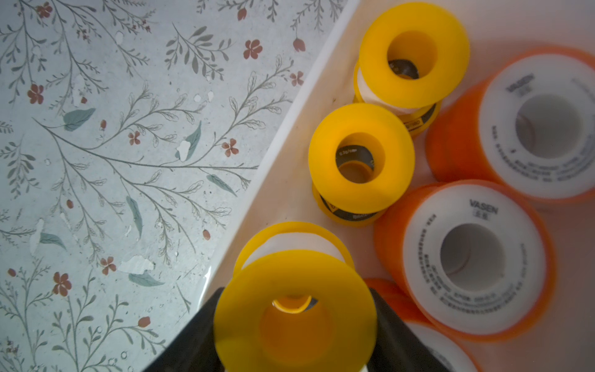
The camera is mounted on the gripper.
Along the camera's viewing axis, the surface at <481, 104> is 10.7 cm out.
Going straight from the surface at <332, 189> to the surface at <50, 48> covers 29.1 cm.
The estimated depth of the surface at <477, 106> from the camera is 10.7 cm.
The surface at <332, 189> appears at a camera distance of 11.7 cm.
